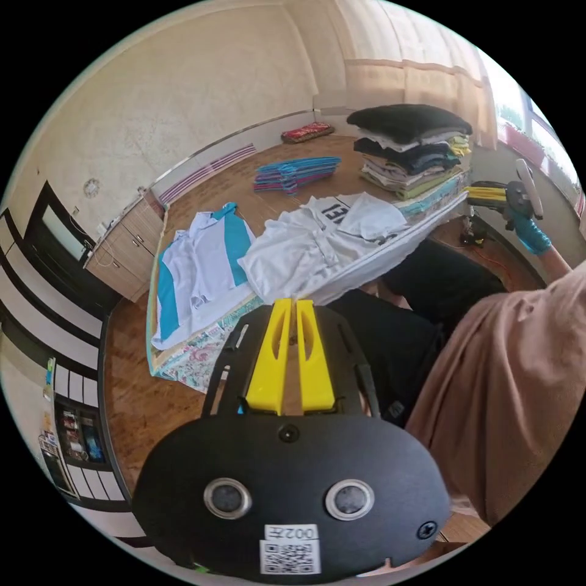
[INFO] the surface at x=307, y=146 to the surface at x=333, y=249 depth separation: 79.5 cm.
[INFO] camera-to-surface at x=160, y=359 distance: 44.9 cm.
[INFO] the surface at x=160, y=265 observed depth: 71.8 cm.
